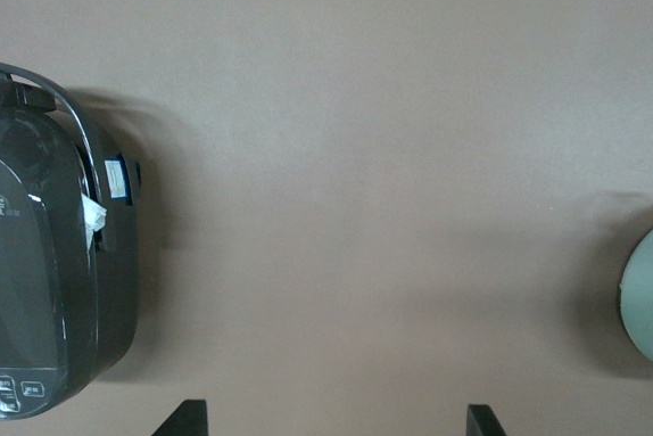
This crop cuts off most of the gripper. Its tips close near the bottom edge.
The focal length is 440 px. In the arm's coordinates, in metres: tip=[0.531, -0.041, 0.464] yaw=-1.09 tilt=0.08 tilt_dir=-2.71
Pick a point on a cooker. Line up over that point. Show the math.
Cooker: at (56, 245)
Where the gripper would land: (359, 250)
Gap right in the picture ≈ -0.304 m
Gap up in the picture ≈ 0.037 m
Picture right, in the arm's axes = (cos(yaw), sin(yaw)) = (cos(-1.09), sin(-1.09)) = (0.462, -0.887)
Picture up, in the arm's axes = (-sin(yaw), cos(yaw)) = (0.887, 0.462)
Move = gap right × picture right + gap up × picture up = -0.304 × (0.462, -0.887) + 0.037 × (0.887, 0.462) = (-0.108, 0.287) m
Target = tip + move = (0.531, -0.041) + (-0.108, 0.287) = (0.423, 0.246) m
Distance to move = √((-0.108)² + 0.287²) = 0.307 m
Lined up before moving (within 0.02 m)? 0.307 ≥ 0.02, so no
